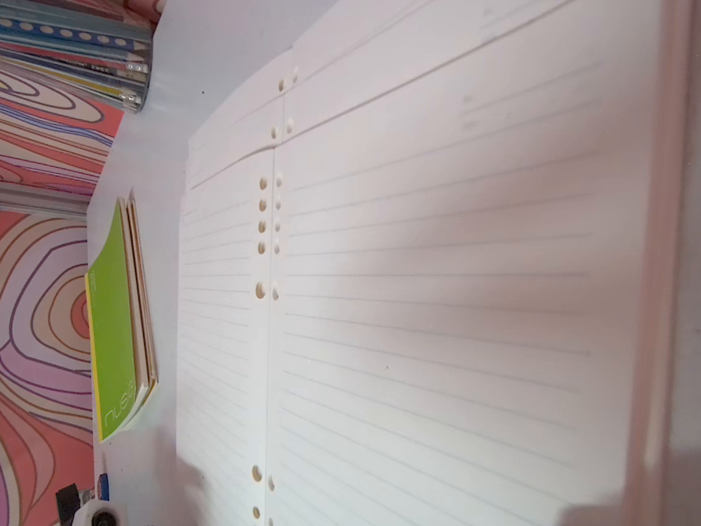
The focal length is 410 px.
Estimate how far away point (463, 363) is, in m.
0.122
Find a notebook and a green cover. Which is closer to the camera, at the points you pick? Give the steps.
Notebook: at (123, 364), depth ≈ 42.4 cm
Green cover: at (107, 282), depth ≈ 48.1 cm
Depths: 42.4 < 48.1
Answer: notebook
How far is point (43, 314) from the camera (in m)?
0.732
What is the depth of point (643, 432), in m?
0.089
